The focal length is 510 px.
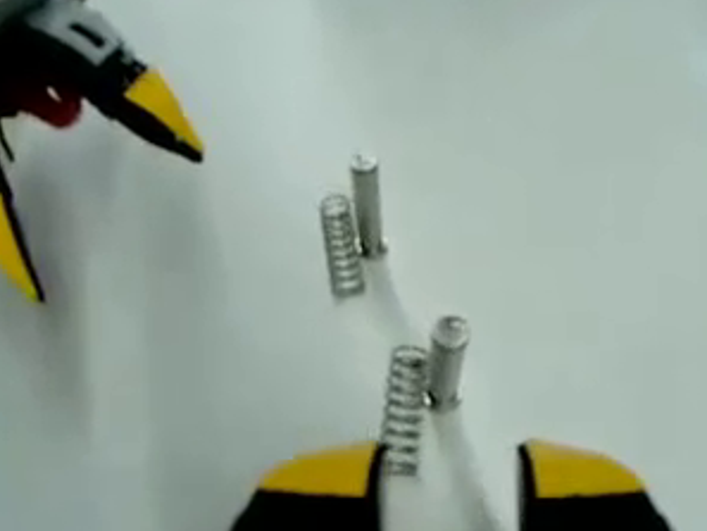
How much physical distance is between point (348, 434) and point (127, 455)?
0.099 meters

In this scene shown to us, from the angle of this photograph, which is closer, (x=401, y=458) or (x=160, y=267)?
(x=401, y=458)

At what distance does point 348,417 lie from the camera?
19.9 centimetres

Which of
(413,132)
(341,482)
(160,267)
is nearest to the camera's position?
(341,482)

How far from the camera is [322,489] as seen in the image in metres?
0.092

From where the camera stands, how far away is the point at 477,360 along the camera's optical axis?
208mm

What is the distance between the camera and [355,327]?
0.731 feet

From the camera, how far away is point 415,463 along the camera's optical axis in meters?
0.183

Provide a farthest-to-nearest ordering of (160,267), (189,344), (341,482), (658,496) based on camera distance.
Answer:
(160,267), (189,344), (658,496), (341,482)

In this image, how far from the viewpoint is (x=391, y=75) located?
33.6 cm

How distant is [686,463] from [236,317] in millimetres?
210

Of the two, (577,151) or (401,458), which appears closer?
(401,458)

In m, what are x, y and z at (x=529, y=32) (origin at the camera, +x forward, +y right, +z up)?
(0.368, 0.143, 0.195)

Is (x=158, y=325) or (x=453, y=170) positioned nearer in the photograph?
(x=158, y=325)

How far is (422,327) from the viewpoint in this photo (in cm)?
22.0

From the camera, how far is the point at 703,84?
0.319 meters

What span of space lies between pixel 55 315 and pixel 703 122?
0.438m

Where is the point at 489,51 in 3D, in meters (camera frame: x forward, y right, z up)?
(0.350, 0.101, 0.165)

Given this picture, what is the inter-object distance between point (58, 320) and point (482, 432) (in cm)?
21.6

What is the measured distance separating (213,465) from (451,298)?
0.129m

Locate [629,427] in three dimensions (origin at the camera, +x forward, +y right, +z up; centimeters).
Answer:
(18.1, 11.2, -7.2)

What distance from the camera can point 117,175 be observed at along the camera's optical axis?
0.295 m

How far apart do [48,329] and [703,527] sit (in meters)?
0.320
